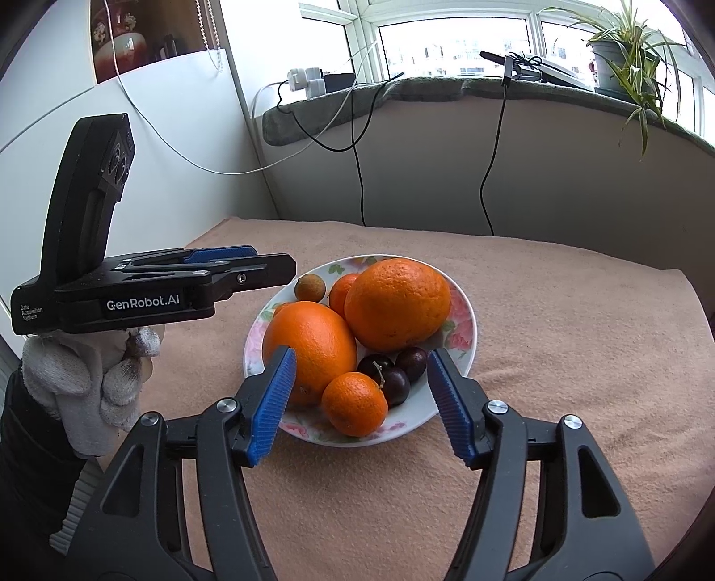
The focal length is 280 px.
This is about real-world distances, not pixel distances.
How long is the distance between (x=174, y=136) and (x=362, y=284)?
1.606 feet

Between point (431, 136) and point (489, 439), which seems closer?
point (489, 439)

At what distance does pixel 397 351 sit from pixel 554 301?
16.0 centimetres

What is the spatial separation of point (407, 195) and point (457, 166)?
10.6cm

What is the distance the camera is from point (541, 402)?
0.147m

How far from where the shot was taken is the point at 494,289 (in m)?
0.240

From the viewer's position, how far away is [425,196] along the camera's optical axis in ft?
1.464

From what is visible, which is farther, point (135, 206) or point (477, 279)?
point (135, 206)

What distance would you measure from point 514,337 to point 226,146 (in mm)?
610

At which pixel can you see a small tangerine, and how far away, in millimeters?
(355,404), 129 millimeters

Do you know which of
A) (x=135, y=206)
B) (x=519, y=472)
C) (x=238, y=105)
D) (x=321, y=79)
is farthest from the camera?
(x=238, y=105)

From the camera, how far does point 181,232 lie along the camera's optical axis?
44.6 centimetres

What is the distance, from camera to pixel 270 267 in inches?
5.92

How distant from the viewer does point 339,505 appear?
12.5cm

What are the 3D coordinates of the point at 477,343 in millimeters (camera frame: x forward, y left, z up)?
(201, -94, -49)

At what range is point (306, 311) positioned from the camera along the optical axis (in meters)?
0.175

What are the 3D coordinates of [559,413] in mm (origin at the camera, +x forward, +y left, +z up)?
(135, -137, -90)

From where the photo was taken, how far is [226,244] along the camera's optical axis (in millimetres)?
436
